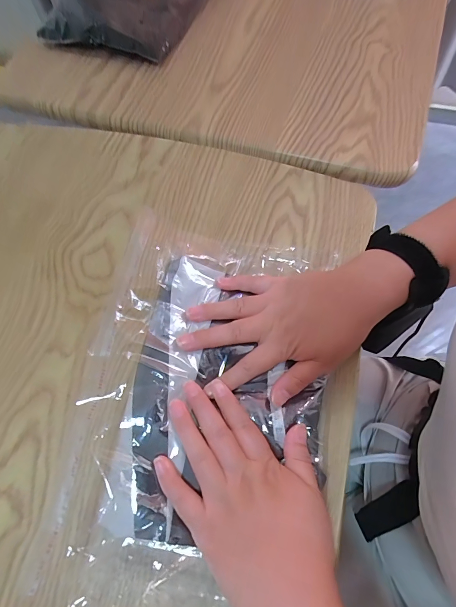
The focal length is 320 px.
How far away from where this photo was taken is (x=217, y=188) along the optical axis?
38.3 centimetres

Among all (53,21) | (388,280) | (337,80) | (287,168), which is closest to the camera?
(388,280)

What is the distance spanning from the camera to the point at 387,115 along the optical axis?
41.9 centimetres

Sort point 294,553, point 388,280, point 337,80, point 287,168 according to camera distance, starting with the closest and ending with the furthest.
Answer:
point 294,553, point 388,280, point 287,168, point 337,80

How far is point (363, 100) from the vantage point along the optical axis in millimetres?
426

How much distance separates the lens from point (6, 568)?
9.20 inches

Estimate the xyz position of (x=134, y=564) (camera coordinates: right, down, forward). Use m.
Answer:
(-0.071, 0.201, 0.228)

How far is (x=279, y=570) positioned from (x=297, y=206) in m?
0.332

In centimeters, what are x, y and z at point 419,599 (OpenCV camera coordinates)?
(21.3, 32.8, 31.5)

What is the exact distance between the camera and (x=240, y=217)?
14.45 inches

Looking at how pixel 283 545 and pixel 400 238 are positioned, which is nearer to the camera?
pixel 283 545

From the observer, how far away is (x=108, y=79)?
490 mm

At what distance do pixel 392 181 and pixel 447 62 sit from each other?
144.5 centimetres

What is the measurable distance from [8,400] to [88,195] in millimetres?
239

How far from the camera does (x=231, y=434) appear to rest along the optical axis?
0.229 metres

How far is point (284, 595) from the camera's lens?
152mm

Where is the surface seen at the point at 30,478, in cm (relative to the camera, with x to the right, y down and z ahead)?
(-16.5, 14.8, 26.0)

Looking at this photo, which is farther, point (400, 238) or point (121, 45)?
point (121, 45)

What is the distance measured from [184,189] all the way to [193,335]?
19.6cm

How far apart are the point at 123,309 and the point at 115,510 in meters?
0.147

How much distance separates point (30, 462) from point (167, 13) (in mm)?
606

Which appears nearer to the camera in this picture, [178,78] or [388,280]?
[388,280]

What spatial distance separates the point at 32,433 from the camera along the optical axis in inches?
10.90
